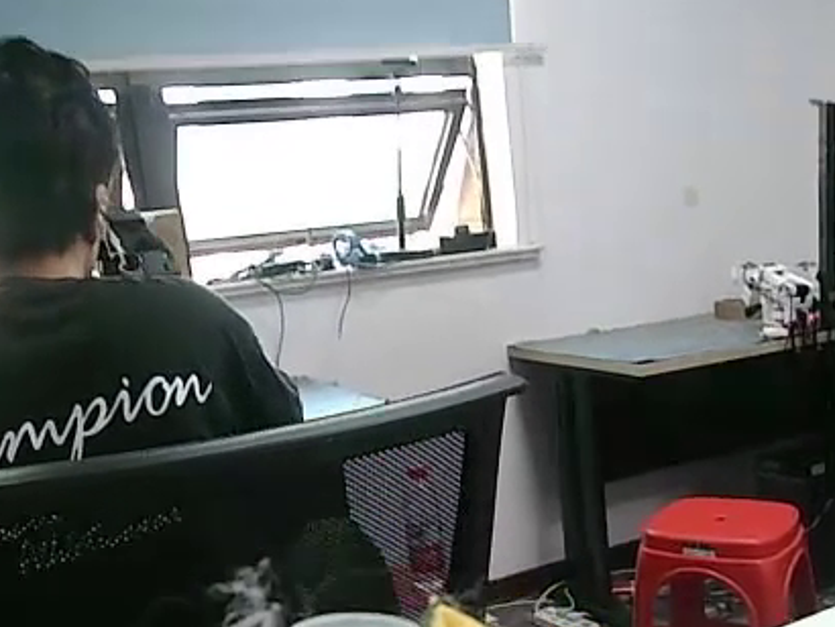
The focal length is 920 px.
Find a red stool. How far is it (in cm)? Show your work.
Position in the image: (744, 544)
Edge pixels: (634, 593), (806, 541)
Size in the image = √((806 - 634)² + (593 - 541)²) = 180 px
Physical size ≈ 33.7 cm
Depth = focal length × physical size / size in the image = 920 × 33.7 / 180 = 172.2 cm
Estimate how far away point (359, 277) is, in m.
2.197
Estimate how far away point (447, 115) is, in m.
2.284
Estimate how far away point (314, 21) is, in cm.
196.3
